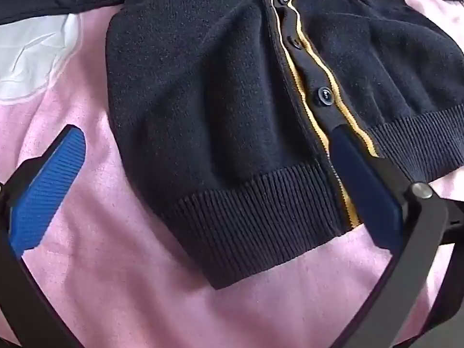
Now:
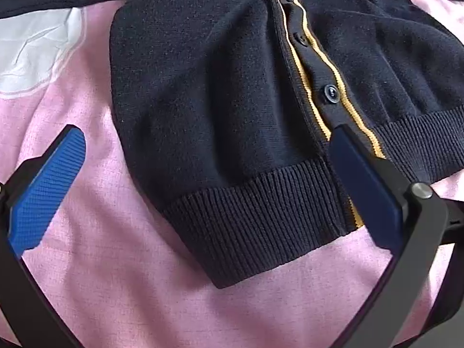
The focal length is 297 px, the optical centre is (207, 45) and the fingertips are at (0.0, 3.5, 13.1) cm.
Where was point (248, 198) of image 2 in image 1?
[244, 200]
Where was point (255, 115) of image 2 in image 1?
[249, 118]
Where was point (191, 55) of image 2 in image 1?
[186, 60]
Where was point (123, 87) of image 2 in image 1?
[120, 93]
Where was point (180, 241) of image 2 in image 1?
[178, 244]
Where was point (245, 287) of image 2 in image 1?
[242, 288]
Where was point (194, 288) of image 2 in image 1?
[192, 289]
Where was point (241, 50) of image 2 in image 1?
[235, 55]
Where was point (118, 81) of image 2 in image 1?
[114, 87]
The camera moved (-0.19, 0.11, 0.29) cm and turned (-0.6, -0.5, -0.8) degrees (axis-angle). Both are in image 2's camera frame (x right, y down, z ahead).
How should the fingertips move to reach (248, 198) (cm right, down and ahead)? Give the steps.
Same point in image 1: (244, 200)
Lens distortion: too large to triangulate
Depth by eye ≈ 14.7 cm
Right of the camera ≈ 2.3 cm
Down from the camera ≈ 8.4 cm
From the fingertips = (right, down, depth) − fingertips = (2.3, 8.4, 14.7) − (0.0, 3.5, 13.1) = (2.3, 4.9, 1.6) cm
If I closed now, would that point be between the fingertips? no
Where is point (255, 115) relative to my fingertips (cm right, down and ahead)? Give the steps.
Same point in image 1: (249, 118)
Lens distortion: small
Corrected for the turn = (249, 118) rotated by (0.6, 0.5, 0.8) degrees = (251, 115)
Disparity in x = 251 − 255 = -4 px, too small to triangulate
Depth by eye ≈ 18.3 cm
Right of the camera ≈ 3.1 cm
Down from the camera ≈ 4.4 cm
From the fingertips = (right, down, depth) − fingertips = (3.1, 4.4, 18.3) − (0.0, 3.5, 13.1) = (3.1, 0.9, 5.2) cm
If I closed now, would that point be between the fingertips? no
